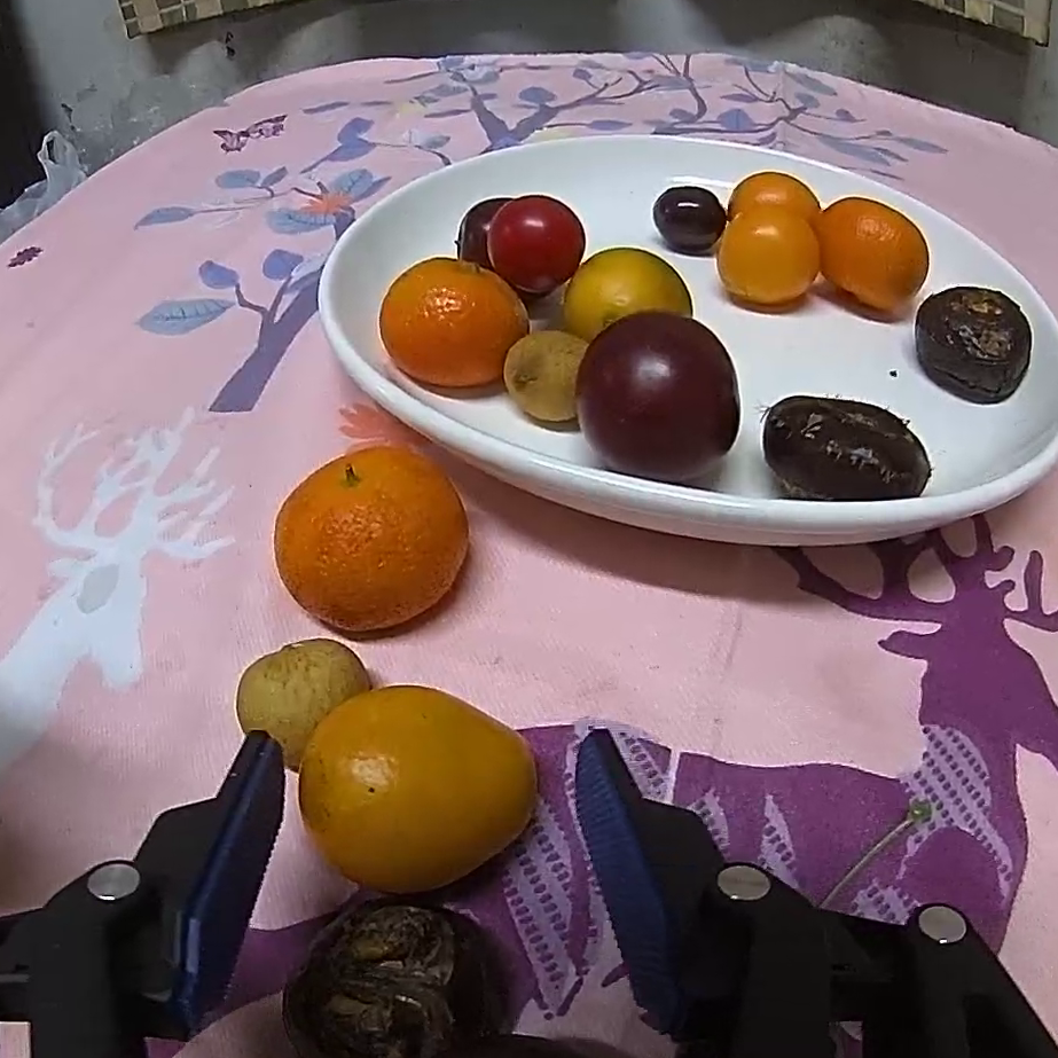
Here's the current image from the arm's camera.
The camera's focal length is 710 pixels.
Consider two claims. First: the wrinkled dark purple fruit at (392, 985) is farther from the lens than the orange-yellow fruit at (373, 530). Second: the orange-yellow fruit at (373, 530) is farther from the lens than the wrinkled dark purple fruit at (392, 985). Which one is wrong, the first claim or the second claim? the first claim
If you read the image row by row starting at the bottom edge, which of the wrinkled dark purple fruit at (392, 985) or the orange-yellow fruit at (373, 530) comes up first? the wrinkled dark purple fruit
